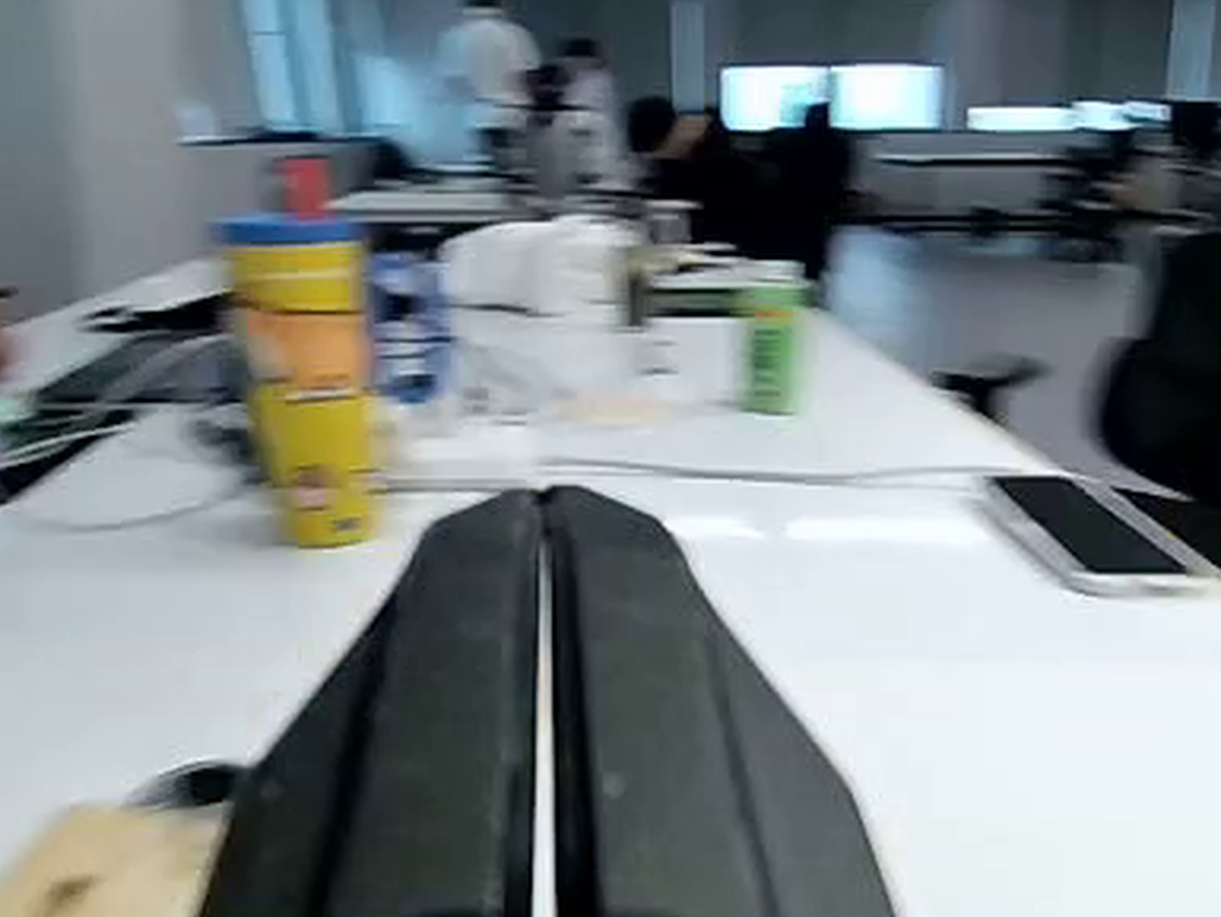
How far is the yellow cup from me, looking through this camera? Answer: 22.2 inches.
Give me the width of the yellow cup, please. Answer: 2.7 inches.
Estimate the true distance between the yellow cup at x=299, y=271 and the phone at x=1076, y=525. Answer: 19.9 inches.
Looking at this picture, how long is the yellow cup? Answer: 8.0 inches.
